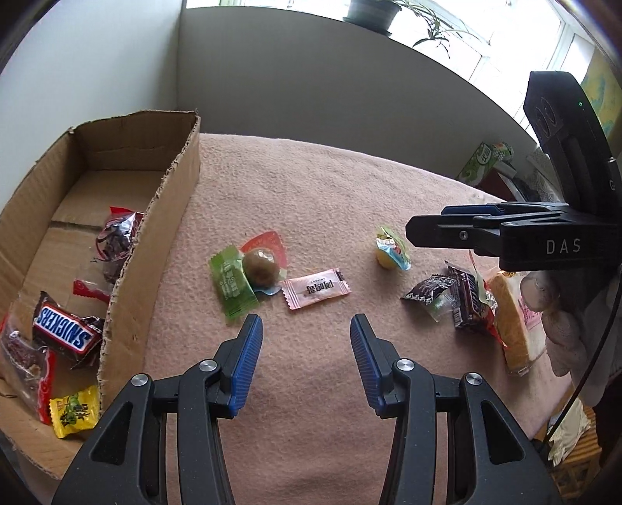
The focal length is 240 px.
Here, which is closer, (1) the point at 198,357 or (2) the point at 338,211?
(1) the point at 198,357

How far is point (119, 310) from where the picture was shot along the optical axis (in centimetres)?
7.5

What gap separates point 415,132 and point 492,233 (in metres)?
0.794

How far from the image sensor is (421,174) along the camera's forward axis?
0.306m

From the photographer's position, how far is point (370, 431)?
0.386ft

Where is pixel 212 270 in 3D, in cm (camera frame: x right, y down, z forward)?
(-6.5, 0.8, 15.5)

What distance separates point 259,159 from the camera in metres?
0.233

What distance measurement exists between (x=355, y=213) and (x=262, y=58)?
55.1cm

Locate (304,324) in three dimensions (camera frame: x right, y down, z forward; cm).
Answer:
(-0.2, 4.3, 15.1)

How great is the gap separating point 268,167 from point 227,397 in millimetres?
212

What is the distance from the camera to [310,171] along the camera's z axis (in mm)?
241

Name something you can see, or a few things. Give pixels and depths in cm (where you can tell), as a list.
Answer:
- cardboard box (171, 186): 12.0 cm
- green packet (229, 285): 14.5 cm
- yellow candy (75, 412)
- pink candy wrapper (315, 288): 16.4 cm
- vacuum-packed egg (261, 267): 15.1 cm

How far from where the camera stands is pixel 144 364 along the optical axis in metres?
0.107

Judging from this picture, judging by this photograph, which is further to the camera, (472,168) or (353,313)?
(472,168)

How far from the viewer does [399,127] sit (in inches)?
26.32

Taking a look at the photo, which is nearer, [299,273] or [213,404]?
[213,404]

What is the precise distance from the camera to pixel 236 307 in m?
0.142

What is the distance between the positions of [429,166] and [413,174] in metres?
0.664
